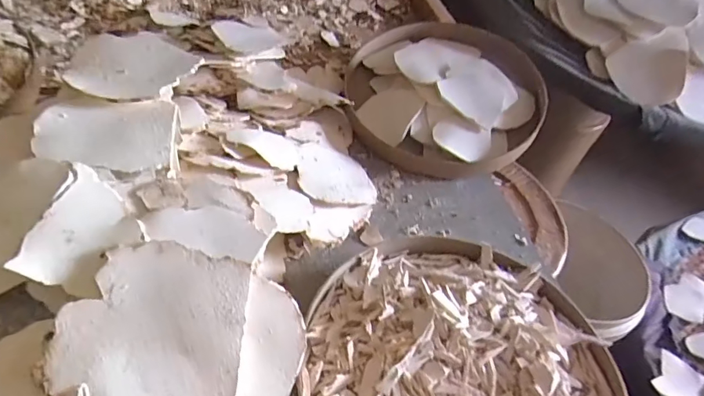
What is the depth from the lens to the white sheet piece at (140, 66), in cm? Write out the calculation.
Edges: (66, 69), (200, 63)
Actual size parallel to the image plane ≈ 17.2 cm
Apparent size = √((200 − 66)² + (69 − 63)²) = 134 px
Focal length ≈ 470 px
Depth = focal length × actual size / apparent size = 470 × 17.2 / 134 = 60.3 cm
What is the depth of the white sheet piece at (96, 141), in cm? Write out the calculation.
Edges: (30, 141), (180, 134)
Actual size parallel to the image plane ≈ 16.6 cm
Apparent size = √((180 − 30)² + (141 − 134)²) = 150 px
Depth = focal length × actual size / apparent size = 470 × 16.6 / 150 = 52.0 cm
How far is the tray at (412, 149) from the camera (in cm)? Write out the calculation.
Edges: (346, 96), (548, 96)
Actual size parallel to the image plane ≈ 31.0 cm
Apparent size = 548 − 346 = 202 px
Depth = focal length × actual size / apparent size = 470 × 31.0 / 202 = 72.1 cm
